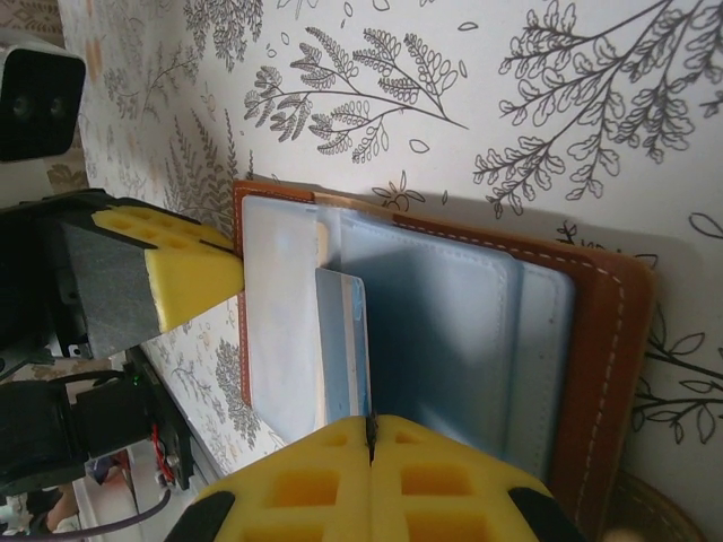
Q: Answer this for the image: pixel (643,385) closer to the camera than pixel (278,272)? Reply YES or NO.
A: YES.
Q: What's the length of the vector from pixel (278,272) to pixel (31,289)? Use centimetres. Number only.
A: 10.1
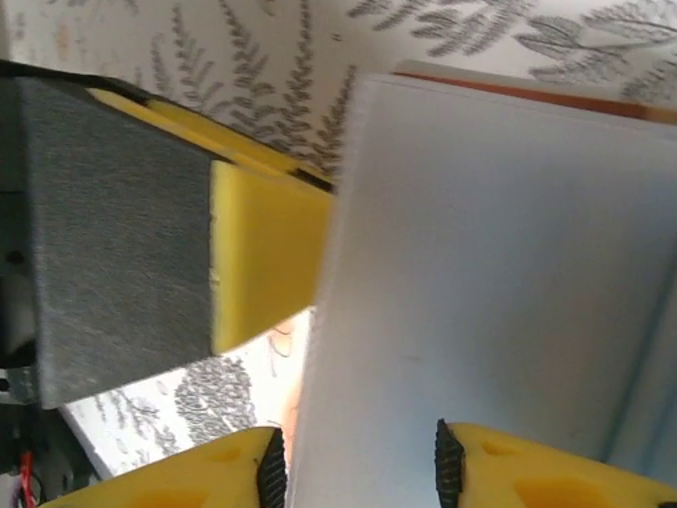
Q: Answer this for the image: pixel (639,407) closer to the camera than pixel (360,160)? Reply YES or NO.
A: YES.
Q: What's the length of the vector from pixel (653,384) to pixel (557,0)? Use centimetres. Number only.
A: 7.3
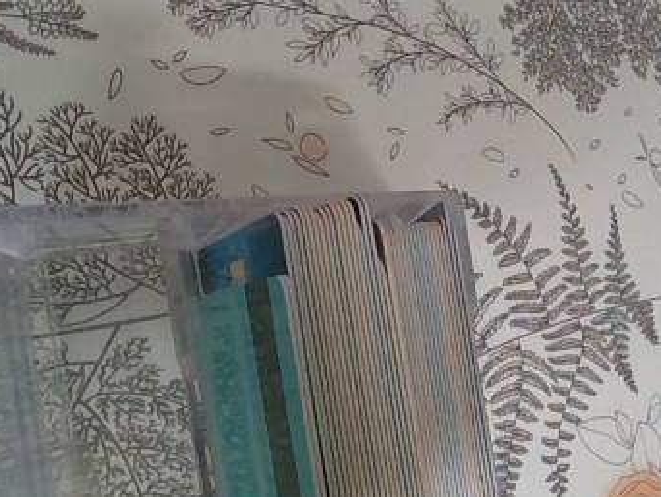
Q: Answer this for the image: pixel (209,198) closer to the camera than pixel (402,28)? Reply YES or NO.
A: YES.
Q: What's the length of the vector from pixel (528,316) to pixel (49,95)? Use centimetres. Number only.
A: 14.1
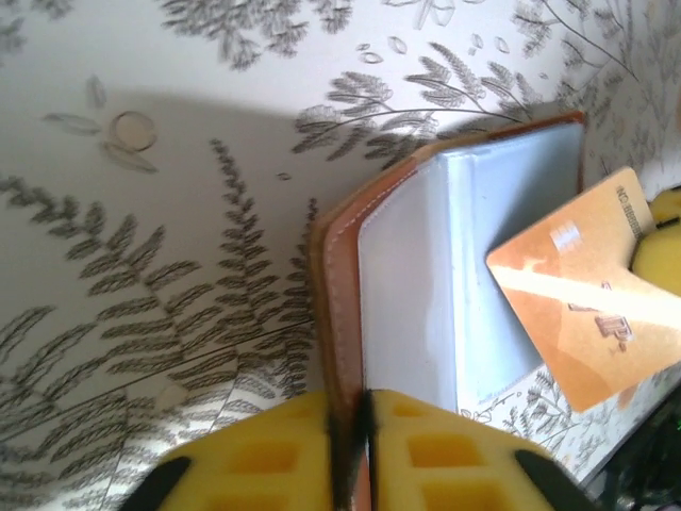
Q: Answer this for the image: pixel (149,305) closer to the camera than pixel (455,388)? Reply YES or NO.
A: YES.
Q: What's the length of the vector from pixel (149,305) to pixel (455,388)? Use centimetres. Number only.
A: 11.1
